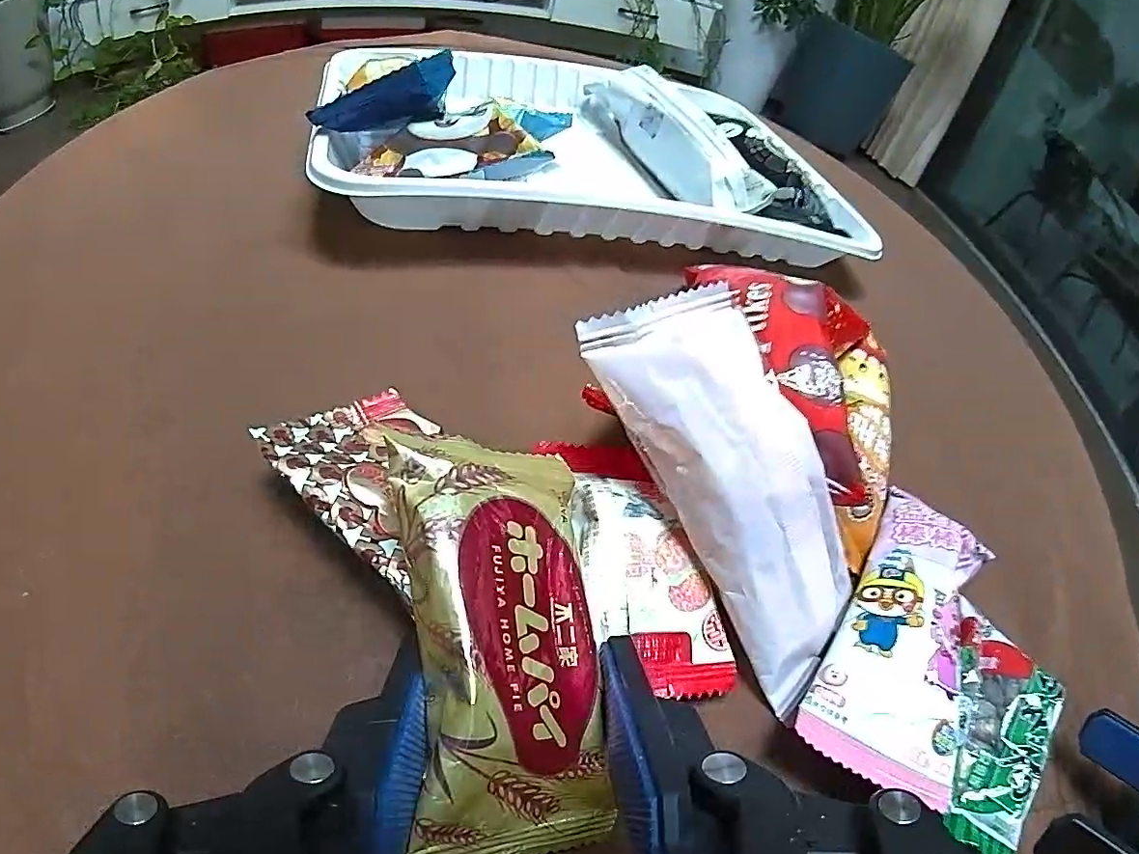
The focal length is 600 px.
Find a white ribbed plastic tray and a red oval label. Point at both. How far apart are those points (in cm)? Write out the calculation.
White ribbed plastic tray: pixel (611, 209), depth: about 22.9 cm
Red oval label: pixel (520, 579), depth: about 11.6 cm
Offset across the image: about 14.5 cm
Depth offset = 22.9 - 11.6 = 11.3 cm
Total distance = sqrt(offset across the image^2 + depth offset^2) = sqrt(14.5^2 + 11.3^2) = 18.4 cm
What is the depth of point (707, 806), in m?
0.073
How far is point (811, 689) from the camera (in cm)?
14.3
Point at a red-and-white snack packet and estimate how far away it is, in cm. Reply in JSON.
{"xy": [332, 457], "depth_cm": 15.4}
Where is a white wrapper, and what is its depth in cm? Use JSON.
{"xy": [735, 457], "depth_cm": 15.2}
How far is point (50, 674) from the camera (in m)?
0.124
